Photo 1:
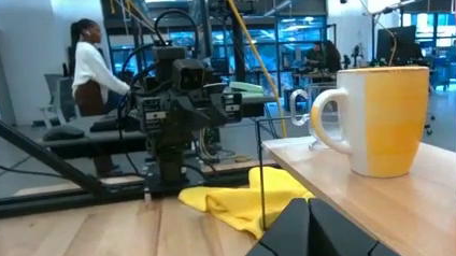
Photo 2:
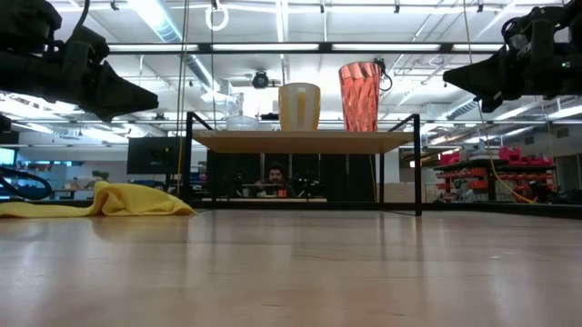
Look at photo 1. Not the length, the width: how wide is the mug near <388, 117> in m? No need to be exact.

0.11m

